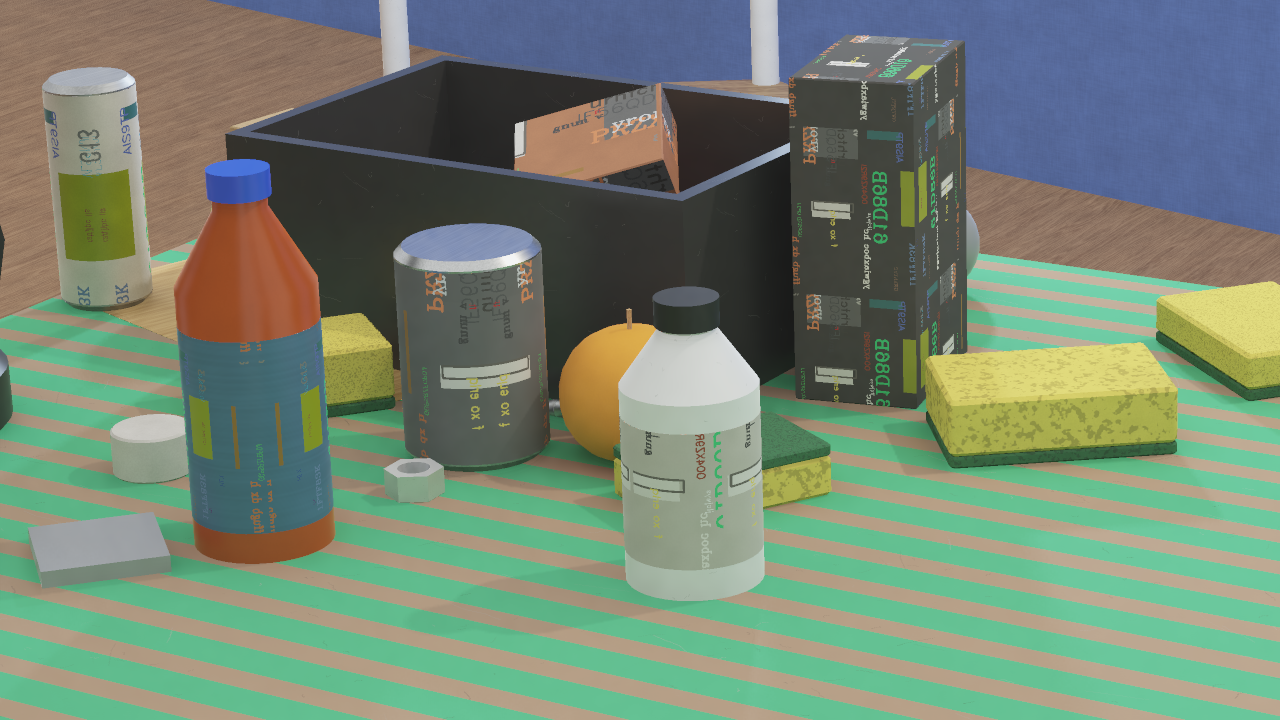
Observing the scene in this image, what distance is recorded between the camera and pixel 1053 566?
161.3cm

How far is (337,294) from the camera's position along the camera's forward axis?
192.3 cm

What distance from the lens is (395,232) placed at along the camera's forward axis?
6.192 feet

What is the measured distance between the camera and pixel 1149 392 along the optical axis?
5.692 ft

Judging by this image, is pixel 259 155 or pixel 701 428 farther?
pixel 259 155

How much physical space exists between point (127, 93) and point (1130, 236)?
2.804 meters

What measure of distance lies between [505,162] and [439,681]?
2.025ft

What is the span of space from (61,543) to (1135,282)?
673 millimetres

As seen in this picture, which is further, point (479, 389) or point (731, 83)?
point (731, 83)

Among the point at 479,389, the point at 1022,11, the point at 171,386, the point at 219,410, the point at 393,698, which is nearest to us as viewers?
the point at 393,698

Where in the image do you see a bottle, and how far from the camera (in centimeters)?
[691, 457], 156.7 centimeters

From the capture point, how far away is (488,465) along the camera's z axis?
175.5 cm

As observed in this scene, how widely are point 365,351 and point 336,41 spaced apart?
4.089 meters

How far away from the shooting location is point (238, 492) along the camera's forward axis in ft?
5.385

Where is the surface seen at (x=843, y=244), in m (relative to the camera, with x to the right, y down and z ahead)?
(0.105, -0.059, 1.809)

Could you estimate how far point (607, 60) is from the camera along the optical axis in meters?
5.494

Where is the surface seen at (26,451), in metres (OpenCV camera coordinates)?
(-0.316, 0.047, 1.812)

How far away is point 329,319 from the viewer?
1885 millimetres
